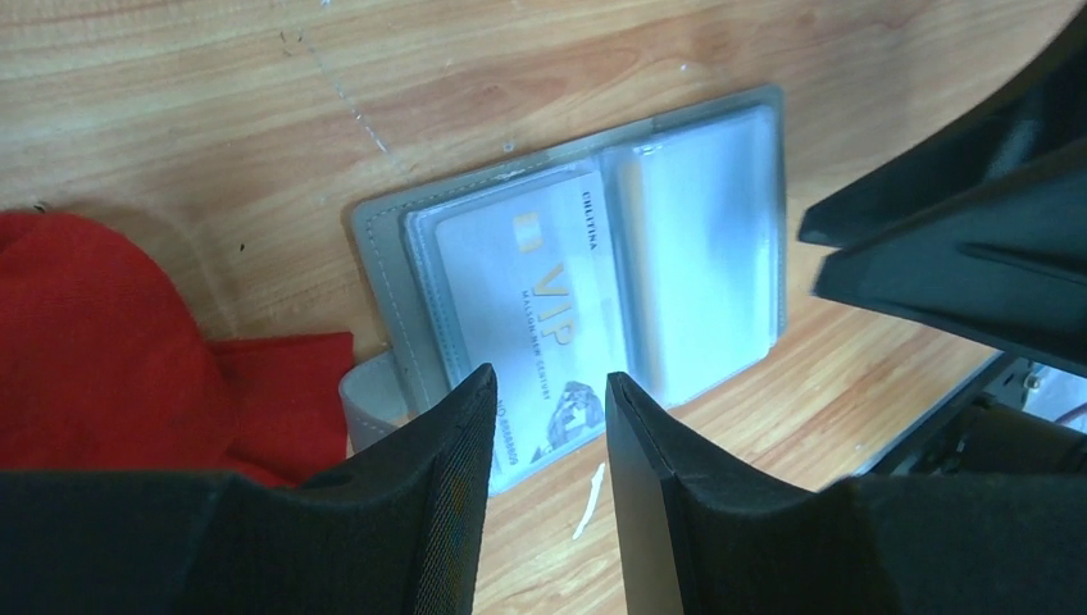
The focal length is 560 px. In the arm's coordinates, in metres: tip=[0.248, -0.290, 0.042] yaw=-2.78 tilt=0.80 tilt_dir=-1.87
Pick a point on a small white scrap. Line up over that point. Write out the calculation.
Small white scrap: at (592, 500)
Spot straight below the gripper: (514, 358)
Error right in the picture: about 0.042 m
Error up in the picture: about -0.073 m
Picture right, in the arm's axes = (cos(yaw), sin(yaw)) = (cos(-2.78), sin(-2.78)) = (-0.935, -0.354)
Picture up, in the arm's axes = (-sin(yaw), cos(yaw)) = (0.354, -0.935)
Move = error right * picture right + error up * picture up = 0.042 * (-0.935, -0.354) + (-0.073) * (0.354, -0.935) = (-0.065, 0.053) m
Goal = tip + move = (0.248, -0.290) + (-0.065, 0.053) = (0.183, -0.237) m
Length of the move = sqrt((-0.065)^2 + 0.053^2) = 0.084 m
Lined up before moving (within 0.02 m)? 0.084 >= 0.02, so no
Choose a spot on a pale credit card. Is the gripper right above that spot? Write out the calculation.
Pale credit card: at (526, 283)
Spot straight below the gripper: (514, 358)
Error right in the picture: about 0.003 m
Error up in the picture: about 0.022 m
Picture right, in the arm's axes = (cos(yaw), sin(yaw)) = (cos(-2.78), sin(-2.78)) = (-0.935, -0.354)
Picture up, in the arm's axes = (-sin(yaw), cos(yaw)) = (0.354, -0.935)
Move = error right * picture right + error up * picture up = 0.003 * (-0.935, -0.354) + 0.022 * (0.354, -0.935) = (0.005, -0.022) m
Goal = tip + move = (0.248, -0.290) + (0.005, -0.022) = (0.253, -0.312) m
Length of the move = sqrt(0.005^2 + (-0.022)^2) = 0.023 m
Lined up (within 0.02 m)? 0.023 >= 0.02, so no
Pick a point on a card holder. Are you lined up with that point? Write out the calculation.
Card holder: at (378, 256)
Spot straight below the gripper: (514, 358)
Error right in the picture: about -0.037 m
Error up in the picture: about 0.032 m
Picture right, in the arm's axes = (cos(yaw), sin(yaw)) = (cos(-2.78), sin(-2.78)) = (-0.935, -0.354)
Picture up, in the arm's axes = (-sin(yaw), cos(yaw)) = (0.354, -0.935)
Move = error right * picture right + error up * picture up = -0.037 * (-0.935, -0.354) + 0.032 * (0.354, -0.935) = (0.046, -0.017) m
Goal = tip + move = (0.248, -0.290) + (0.046, -0.017) = (0.294, -0.307) m
Length of the move = sqrt(0.046^2 + (-0.017)^2) = 0.049 m
Lined up (within 0.02 m)? 0.049 >= 0.02, so no
